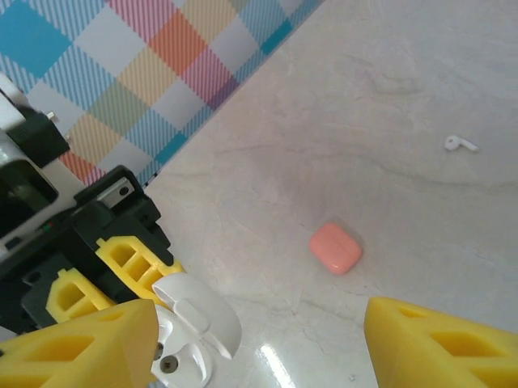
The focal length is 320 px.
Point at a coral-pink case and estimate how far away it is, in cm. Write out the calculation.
Position in the image: (335, 247)
Edge pixels: (317, 229), (353, 265)
Span in the image = sqrt((353 - 317)**2 + (265 - 229)**2) = 51 px
Physical span ~ 5.8 cm
Distance from the camera = focal length * physical span / span in the image = 320 * 5.8 / 51 = 36.4 cm
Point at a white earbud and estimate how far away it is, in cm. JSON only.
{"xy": [459, 144], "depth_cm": 35.0}
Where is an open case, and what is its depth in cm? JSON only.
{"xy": [195, 331], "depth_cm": 12.9}
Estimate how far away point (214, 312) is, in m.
0.131
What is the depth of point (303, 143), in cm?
48.5
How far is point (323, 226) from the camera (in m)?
0.382
